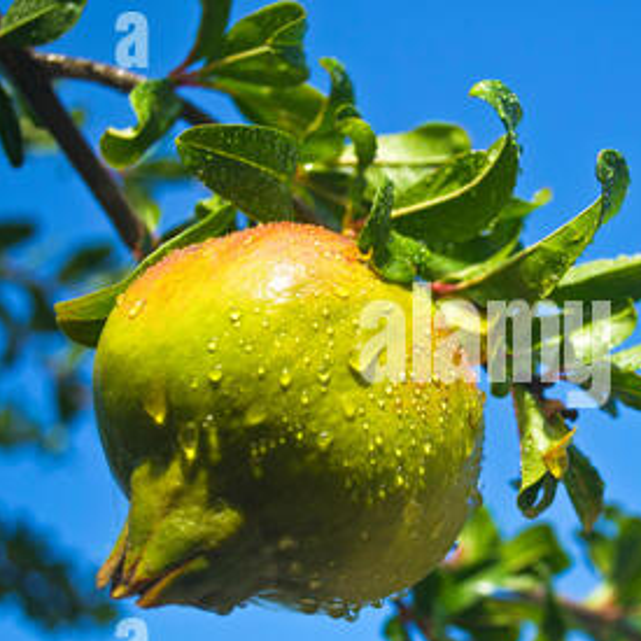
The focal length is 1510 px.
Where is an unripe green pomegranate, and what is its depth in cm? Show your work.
Pixel: (276, 430)
Edge pixels: (164, 262), (388, 593)
Size in the image = √((388 − 164)² + (593 − 262)²) = 400 px
Real size ≈ 7.0 cm
Distance from the camera = focal length × real size ÷ size in the image = 1510 × 7.0 ÷ 400 = 26.4 cm
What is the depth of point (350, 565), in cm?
27.2
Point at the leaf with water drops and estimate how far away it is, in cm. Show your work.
Pixel: (553, 248)
Edge pixels: (479, 301), (628, 175)
Size in the image = √((628 − 479)² + (301 − 175)²) = 195 px
Real size ≈ 3.8 cm
Distance from the camera = focal length × real size ÷ size in the image = 1510 × 3.8 ÷ 195 = 29.4 cm
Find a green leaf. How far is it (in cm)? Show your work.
Pixel: (103, 299)
Edge pixels: (64, 332), (231, 206)
Size in the image = √((231 − 64)² + (332 − 206)²) = 209 px
Real size ≈ 4.1 cm
Distance from the camera = focal length × real size ÷ size in the image = 1510 × 4.1 ÷ 209 = 29.6 cm
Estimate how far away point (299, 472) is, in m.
0.261
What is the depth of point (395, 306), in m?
0.281
